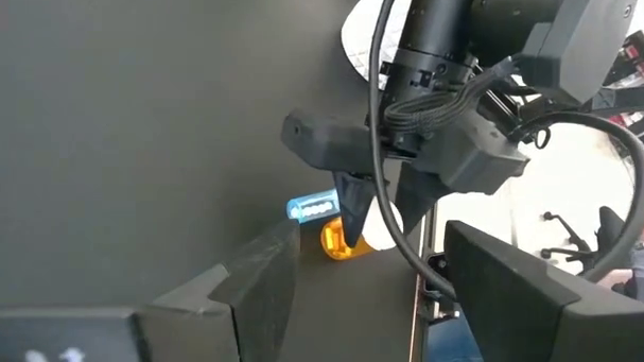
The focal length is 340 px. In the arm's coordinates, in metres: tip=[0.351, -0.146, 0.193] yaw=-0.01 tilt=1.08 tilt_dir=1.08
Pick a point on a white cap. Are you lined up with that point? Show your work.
White cap: at (376, 233)
Where the gripper would land, going straight down: (180, 312)
Error right in the picture ≈ 0.113 m
Error up in the picture ≈ 0.064 m
Picture right, in the arm's axes = (cos(yaw), sin(yaw)) = (cos(-0.01), sin(-0.01)) = (1.000, -0.010)
Picture up, in the arm's axes = (-sin(yaw), cos(yaw)) = (0.010, 1.000)
Move = error right * picture right + error up * picture up = 0.113 * (1.000, -0.010) + 0.064 * (0.010, 1.000) = (0.114, 0.063) m
New position = tip + move = (0.351, -0.146) + (0.114, 0.063) = (0.465, -0.083) m
Length of the move = sqrt(0.114^2 + 0.063^2) = 0.130 m
Lined up (within 0.02 m)? 0.130 >= 0.02, so no
